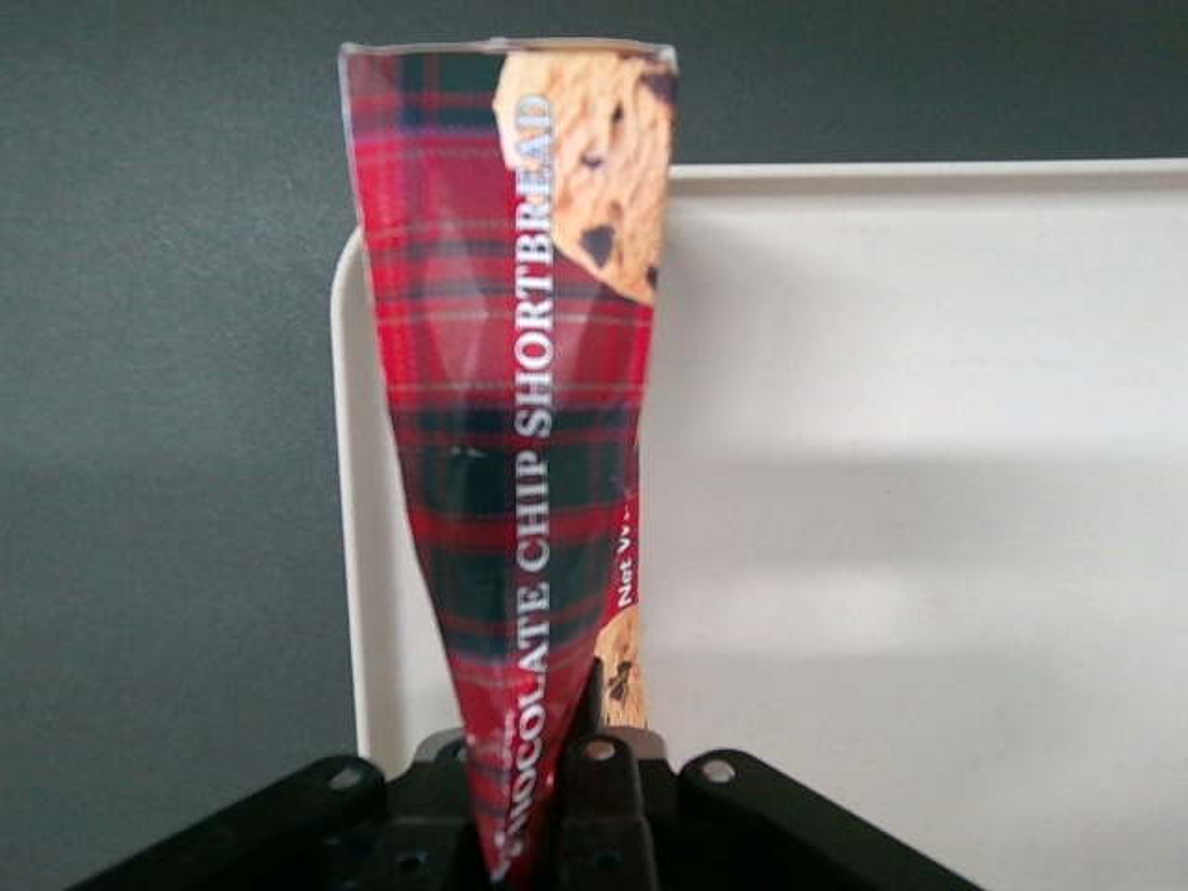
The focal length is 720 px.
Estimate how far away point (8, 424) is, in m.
0.188
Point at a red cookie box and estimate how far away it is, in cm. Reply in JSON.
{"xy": [511, 409], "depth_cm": 8.0}
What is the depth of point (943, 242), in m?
0.189
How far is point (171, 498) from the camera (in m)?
0.191
